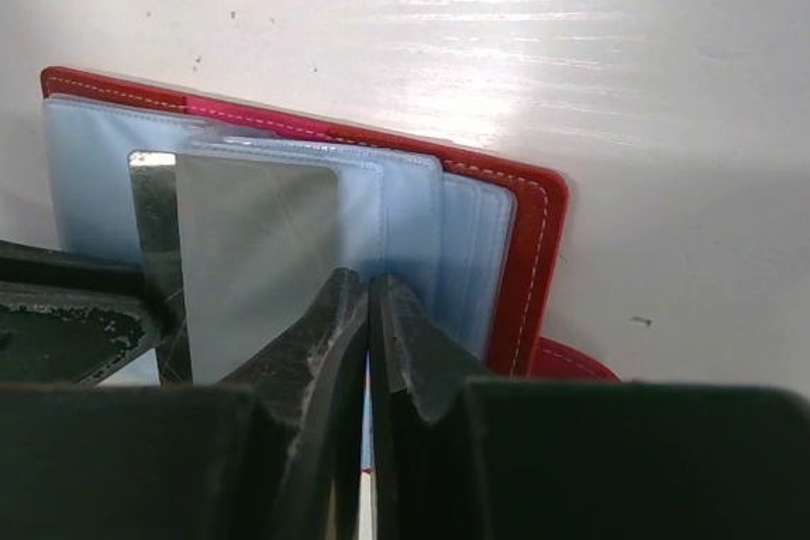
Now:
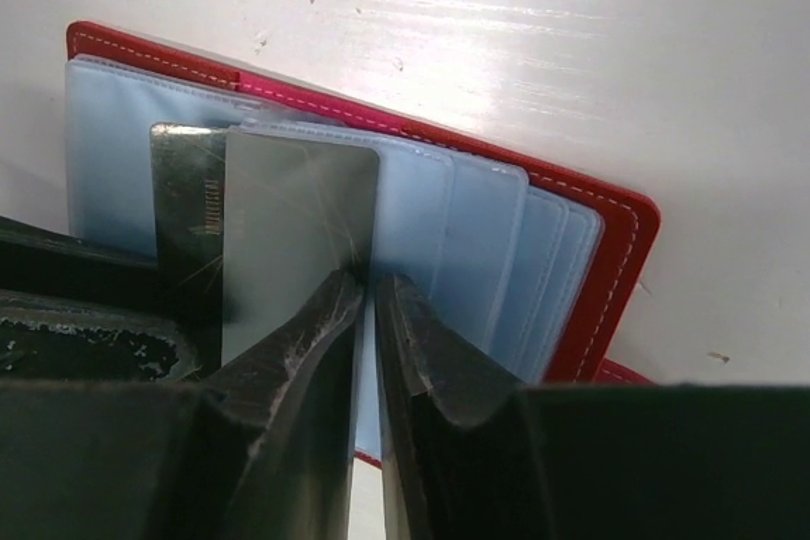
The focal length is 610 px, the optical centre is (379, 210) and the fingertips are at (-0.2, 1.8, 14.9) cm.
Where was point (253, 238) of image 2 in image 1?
[226, 253]
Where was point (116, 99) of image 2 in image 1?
[86, 130]
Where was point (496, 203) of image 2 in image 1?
[413, 190]
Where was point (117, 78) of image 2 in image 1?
[85, 111]
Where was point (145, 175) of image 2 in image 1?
[126, 200]
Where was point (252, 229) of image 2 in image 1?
[225, 246]
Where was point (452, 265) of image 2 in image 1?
[393, 259]
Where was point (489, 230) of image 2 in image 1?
[416, 221]
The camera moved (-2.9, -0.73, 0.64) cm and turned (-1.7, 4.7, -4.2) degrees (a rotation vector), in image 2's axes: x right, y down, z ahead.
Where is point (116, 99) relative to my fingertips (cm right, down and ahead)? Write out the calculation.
Same point in image 1: (86, 130)
Lens distortion: small
With the camera's turn undone = (86, 130) rotated by (1.7, -4.7, 4.2) degrees = (28, 83)
Parallax in x = 28 − 116 = -88 px
Pixels from centre = 28 − 379 = -351 px
Depth = (focal length × move right − pixels from centre × move ahead) ÷ parallax = (610 × (-2.9) − (-351) × 0.64) ÷ (-88) = (-1769 − (-224.64)) ÷ (-88) = -1544.36 ÷ (-88) = 17.5 cm
Right of the camera = (x − centre x) × depth ÷ focal length = (116 − 379) × 17.5 ÷ 610 = -7.5 cm
Down from the camera = (y − centre y) × depth ÷ focal length = (99 − 210) × 17.5 ÷ 610 = -3.2 cm
Offset = (right, down, depth) − fingertips = (-7.5, -3.2, 17.5) − (-0.2, 1.8, 14.9) = (-7.3, -5.0, 2.6) cm
Between the fingers? no
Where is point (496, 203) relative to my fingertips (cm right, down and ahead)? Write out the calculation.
Same point in image 1: (413, 190)
Lens distortion: small
With the camera's turn undone = (413, 190) rotated by (1.7, -4.7, 4.2) degrees = (365, 173)
Parallax in x = 365 − 496 = -131 px
Pixels from centre = 365 − 379 = -14 px
Depth = (focal length × move right − pixels from centre × move ahead) ÷ parallax = (610 × (-2.9) − (-14) × 0.64) ÷ (-131) = (-1769 − (-8.96)) ÷ (-131) = -1760.04 ÷ (-131) = 13.4 cm
Right of the camera = (x − centre x) × depth ÷ focal length = (496 − 379) × 13.4 ÷ 610 = 2.6 cm
Down from the camera = (y − centre y) × depth ÷ focal length = (203 − 210) × 13.4 ÷ 610 = -0.2 cm
Offset = (right, down, depth) − fingertips = (2.6, -0.2, 13.4) − (-0.2, 1.8, 14.9) = (2.8, -2.0, -1.5) cm
Between the fingers? no
